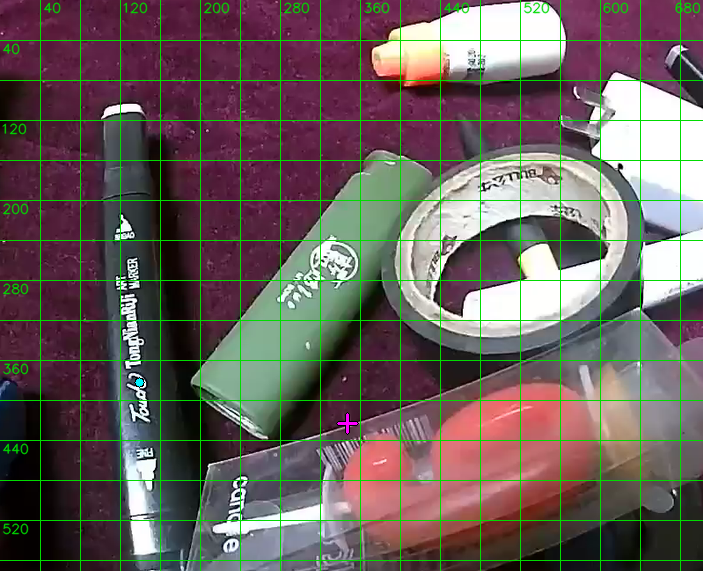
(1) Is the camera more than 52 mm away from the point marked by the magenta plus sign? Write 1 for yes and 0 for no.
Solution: 1
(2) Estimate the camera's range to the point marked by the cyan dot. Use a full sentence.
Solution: Along the camera's viewing axis, the point marked by the cyan dot is 98 mm out.
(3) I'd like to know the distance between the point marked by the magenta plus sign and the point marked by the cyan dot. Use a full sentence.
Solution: A straight line from the point marked by the magenta plus sign to the point marked by the cyan dot would be 44 mm long.
